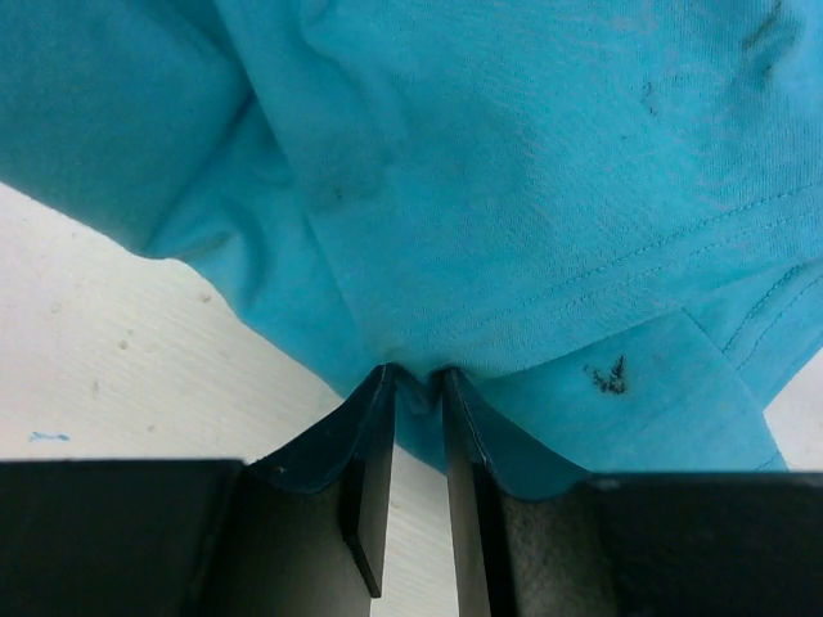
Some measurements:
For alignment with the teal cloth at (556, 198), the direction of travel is right.
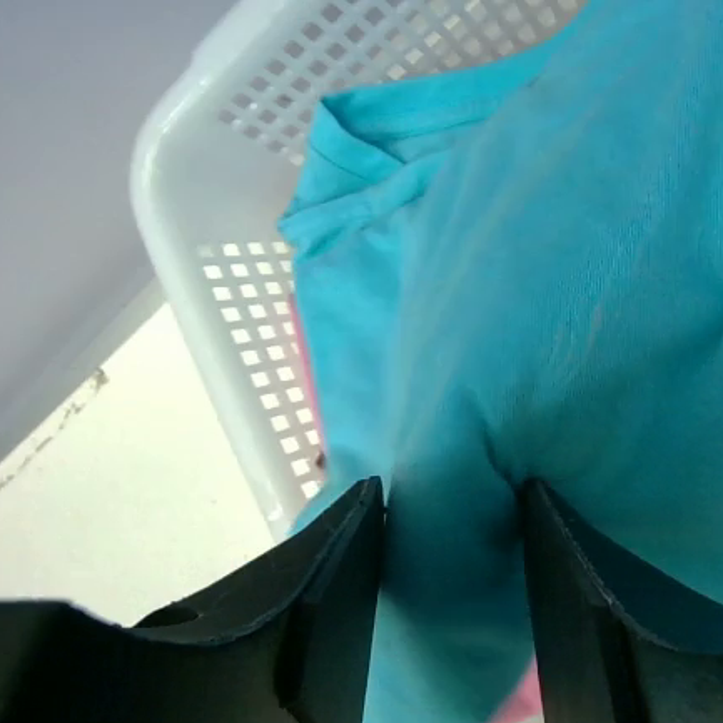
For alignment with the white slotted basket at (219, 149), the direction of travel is left.
